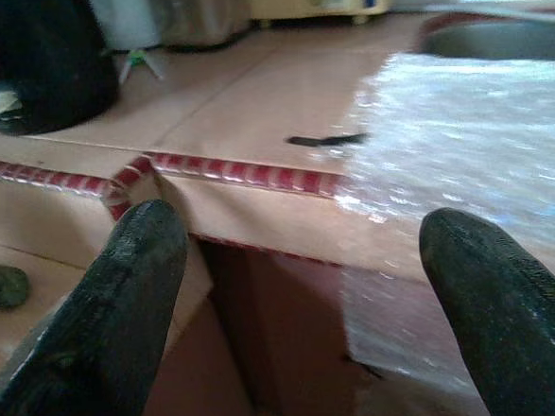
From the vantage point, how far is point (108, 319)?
0.198 feet

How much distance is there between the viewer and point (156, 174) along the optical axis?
1.069 feet

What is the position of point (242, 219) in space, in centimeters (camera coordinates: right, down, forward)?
(-2.8, 1.0, 30.8)

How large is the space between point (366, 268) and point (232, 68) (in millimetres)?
339

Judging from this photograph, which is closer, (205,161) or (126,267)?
(126,267)

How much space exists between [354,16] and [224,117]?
1.172 feet

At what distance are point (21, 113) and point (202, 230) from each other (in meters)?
0.218

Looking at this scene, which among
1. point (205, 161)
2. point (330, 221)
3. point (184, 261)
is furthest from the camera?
point (205, 161)

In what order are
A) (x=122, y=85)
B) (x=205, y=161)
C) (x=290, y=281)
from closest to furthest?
1. (x=205, y=161)
2. (x=290, y=281)
3. (x=122, y=85)

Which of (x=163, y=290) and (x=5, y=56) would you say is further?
(x=5, y=56)

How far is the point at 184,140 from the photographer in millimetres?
348

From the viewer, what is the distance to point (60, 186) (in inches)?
12.43

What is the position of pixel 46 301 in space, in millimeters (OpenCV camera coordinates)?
(-217, 88, 360)

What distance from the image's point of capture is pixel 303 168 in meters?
0.282

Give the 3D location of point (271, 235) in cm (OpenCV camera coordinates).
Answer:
(-0.4, 2.2, 30.3)

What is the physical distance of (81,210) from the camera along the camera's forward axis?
12.51 inches

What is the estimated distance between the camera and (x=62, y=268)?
0.394 meters

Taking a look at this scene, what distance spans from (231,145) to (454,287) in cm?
26.8

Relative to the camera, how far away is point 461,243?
82 mm

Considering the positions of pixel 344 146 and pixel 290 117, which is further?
pixel 290 117

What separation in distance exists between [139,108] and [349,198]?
0.289 meters

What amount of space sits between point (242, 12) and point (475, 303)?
59.8cm

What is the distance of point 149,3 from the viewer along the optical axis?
54.9 centimetres
